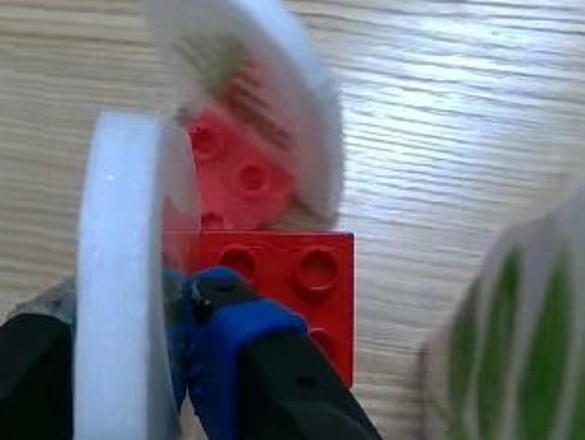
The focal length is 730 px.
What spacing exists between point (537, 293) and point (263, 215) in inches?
3.08

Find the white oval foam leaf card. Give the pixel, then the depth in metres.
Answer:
[127,207], 0.090 metres

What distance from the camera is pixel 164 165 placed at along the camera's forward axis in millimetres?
101

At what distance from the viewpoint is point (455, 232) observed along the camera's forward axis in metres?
0.21

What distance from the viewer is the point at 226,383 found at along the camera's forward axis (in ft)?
0.34

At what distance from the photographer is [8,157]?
0.22 meters

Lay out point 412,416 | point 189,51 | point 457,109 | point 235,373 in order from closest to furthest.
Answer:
point 235,373, point 189,51, point 412,416, point 457,109

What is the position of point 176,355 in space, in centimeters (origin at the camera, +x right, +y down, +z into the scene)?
(-1.7, 2.0, 10.6)

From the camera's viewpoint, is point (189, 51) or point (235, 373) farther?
point (189, 51)

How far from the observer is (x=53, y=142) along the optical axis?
0.740 feet

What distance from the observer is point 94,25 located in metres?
0.24

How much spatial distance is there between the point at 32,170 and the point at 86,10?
0.183 feet

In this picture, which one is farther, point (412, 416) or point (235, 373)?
point (412, 416)

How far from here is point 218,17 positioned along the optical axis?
0.487ft

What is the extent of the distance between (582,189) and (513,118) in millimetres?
28

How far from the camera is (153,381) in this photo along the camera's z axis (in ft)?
0.29

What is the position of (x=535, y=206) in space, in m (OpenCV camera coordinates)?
(0.069, -0.004, 0.216)

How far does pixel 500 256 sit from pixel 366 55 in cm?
7.2
